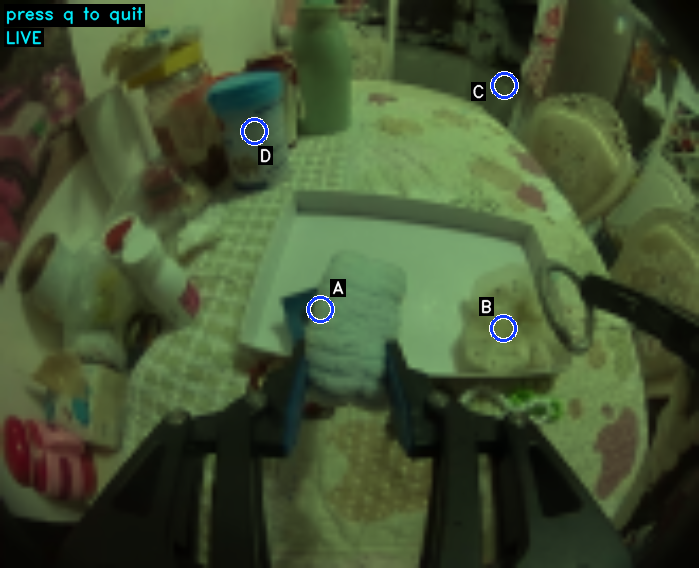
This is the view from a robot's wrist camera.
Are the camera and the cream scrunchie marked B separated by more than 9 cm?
yes
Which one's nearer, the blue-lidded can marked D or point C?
the blue-lidded can marked D
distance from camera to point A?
12 cm
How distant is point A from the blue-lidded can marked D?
31 cm
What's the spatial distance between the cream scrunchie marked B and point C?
286 cm
